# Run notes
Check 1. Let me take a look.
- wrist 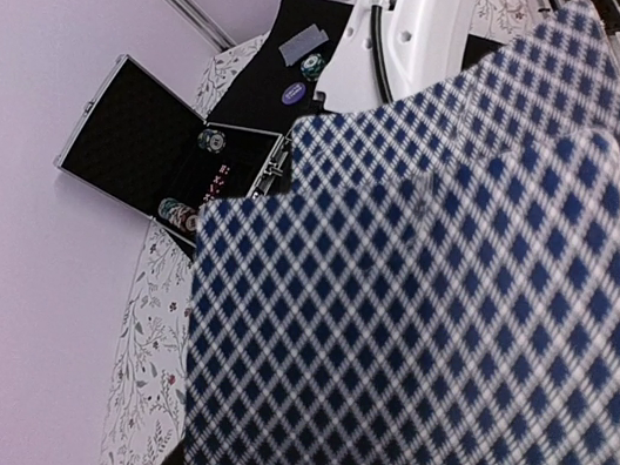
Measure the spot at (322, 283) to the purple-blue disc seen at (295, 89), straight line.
642 mm
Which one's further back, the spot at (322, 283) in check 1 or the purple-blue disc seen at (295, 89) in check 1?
the purple-blue disc seen at (295, 89) in check 1
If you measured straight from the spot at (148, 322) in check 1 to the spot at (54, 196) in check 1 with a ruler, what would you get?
265 mm
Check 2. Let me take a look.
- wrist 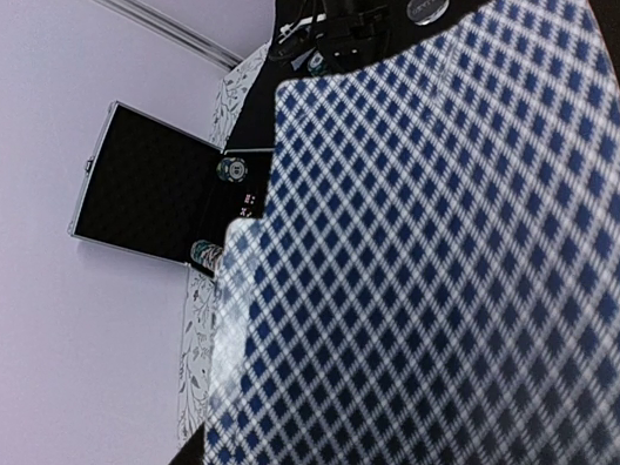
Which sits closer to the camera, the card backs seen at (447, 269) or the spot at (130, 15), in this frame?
the card backs seen at (447, 269)
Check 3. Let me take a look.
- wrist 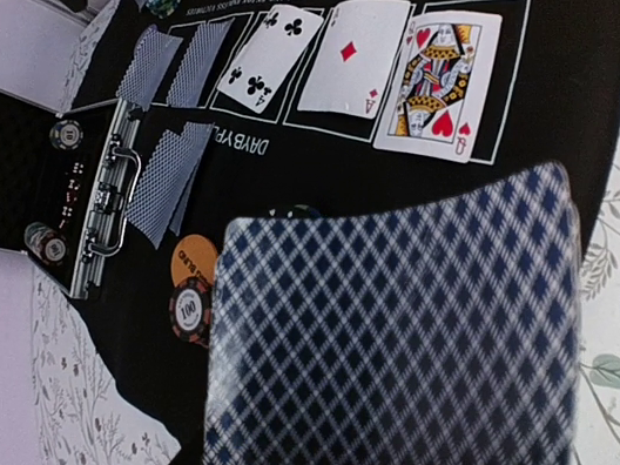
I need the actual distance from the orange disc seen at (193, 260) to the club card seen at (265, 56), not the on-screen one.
157 mm
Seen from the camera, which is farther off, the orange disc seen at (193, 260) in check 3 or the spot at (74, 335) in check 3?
the spot at (74, 335) in check 3
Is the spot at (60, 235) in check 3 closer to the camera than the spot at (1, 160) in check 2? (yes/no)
yes
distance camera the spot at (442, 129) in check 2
59 mm
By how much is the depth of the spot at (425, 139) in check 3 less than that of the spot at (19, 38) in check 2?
338 mm
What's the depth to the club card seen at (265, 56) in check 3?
274 mm
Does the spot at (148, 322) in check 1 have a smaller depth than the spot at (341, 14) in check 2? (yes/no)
no
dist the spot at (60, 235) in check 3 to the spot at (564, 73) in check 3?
497 mm
